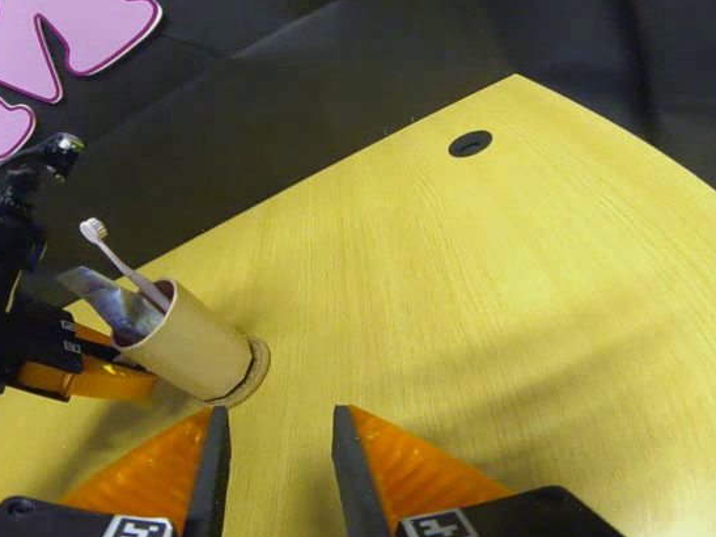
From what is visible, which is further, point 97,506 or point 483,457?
point 483,457

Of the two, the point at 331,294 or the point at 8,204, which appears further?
the point at 331,294

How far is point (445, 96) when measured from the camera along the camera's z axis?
0.544 meters

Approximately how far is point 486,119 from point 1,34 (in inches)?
25.70

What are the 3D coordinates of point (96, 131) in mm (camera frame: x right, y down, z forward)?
(-352, -212, 464)

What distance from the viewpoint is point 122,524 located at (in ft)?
0.218

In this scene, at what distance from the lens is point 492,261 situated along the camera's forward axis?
0.319 meters

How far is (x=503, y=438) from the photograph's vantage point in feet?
0.689

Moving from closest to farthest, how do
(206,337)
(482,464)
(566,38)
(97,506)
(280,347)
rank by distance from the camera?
(97,506) → (482,464) → (206,337) → (280,347) → (566,38)

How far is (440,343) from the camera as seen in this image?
285 millimetres

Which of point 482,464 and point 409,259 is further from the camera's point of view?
point 409,259

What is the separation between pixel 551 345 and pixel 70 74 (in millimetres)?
610

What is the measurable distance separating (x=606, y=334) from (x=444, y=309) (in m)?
0.124

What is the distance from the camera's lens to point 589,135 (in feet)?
1.193

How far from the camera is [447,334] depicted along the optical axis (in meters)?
0.289

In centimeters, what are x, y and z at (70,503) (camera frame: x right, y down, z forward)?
(-6.9, 7.5, 7.5)

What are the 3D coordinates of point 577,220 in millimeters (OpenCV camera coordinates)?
(178, -37, 301)

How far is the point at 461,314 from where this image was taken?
0.297m

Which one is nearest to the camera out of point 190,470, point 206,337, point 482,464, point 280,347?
point 190,470

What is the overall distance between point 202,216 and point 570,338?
0.556 m

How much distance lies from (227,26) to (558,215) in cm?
43.3

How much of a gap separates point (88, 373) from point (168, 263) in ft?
1.267

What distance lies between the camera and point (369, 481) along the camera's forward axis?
10.5 cm
